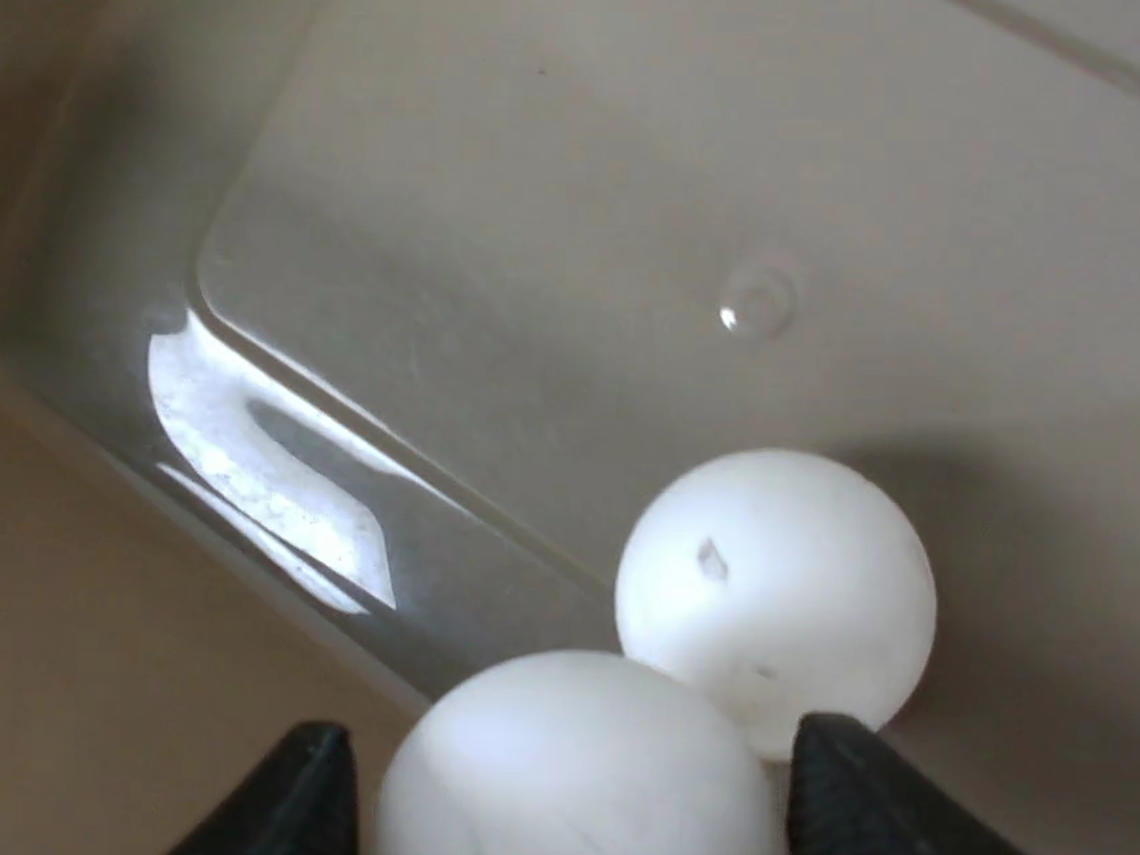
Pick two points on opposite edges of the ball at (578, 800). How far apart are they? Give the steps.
Actual size: about 3.5 cm
Edges: (379, 800), (771, 800)
Size in pixels = 771 - 379 = 392 px
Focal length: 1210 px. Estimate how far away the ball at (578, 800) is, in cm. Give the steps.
Distance = focal length * actual size / size in pixels = 1210 * 3.5 / 392 = 10.8 cm
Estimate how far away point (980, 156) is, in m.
0.16
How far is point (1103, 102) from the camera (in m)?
0.16
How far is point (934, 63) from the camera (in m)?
0.16
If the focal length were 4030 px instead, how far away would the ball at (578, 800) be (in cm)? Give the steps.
Distance = focal length * actual size / size in pixels = 4030 * 3.5 / 392 = 36.0 cm
